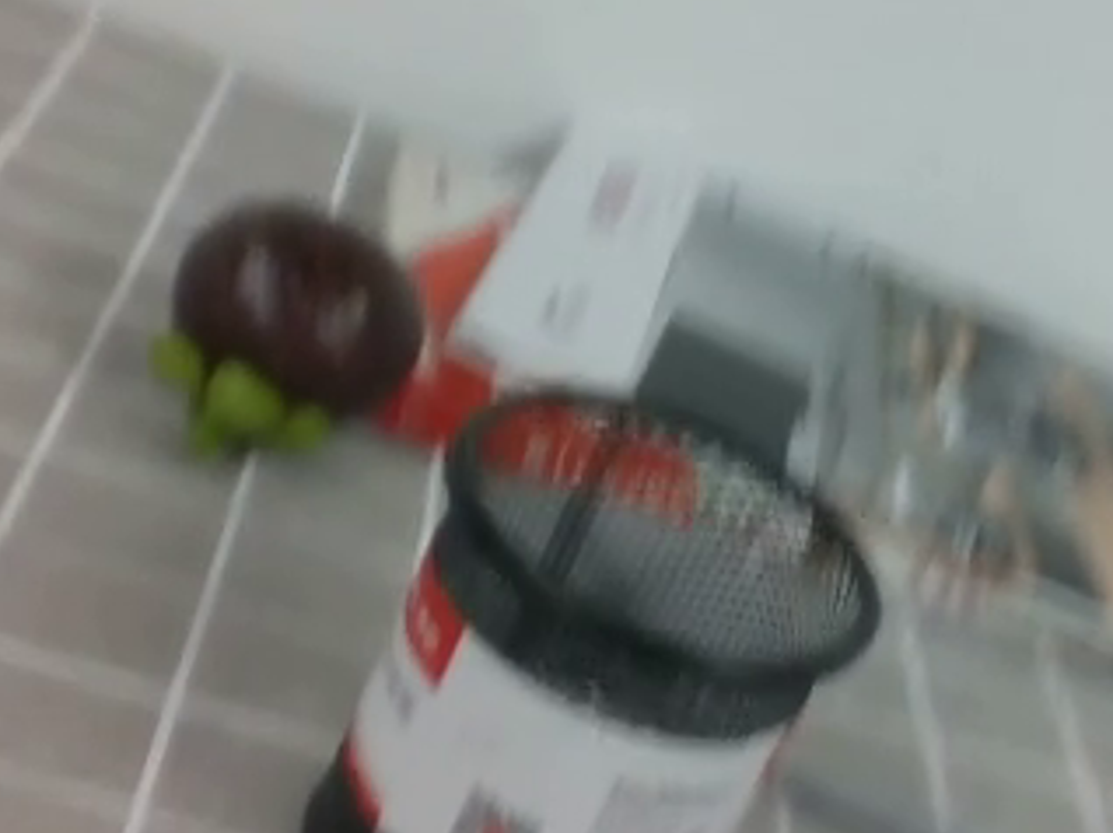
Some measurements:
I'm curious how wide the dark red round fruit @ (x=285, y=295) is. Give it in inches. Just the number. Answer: 2.5
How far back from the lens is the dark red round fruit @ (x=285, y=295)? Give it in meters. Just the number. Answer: 0.523
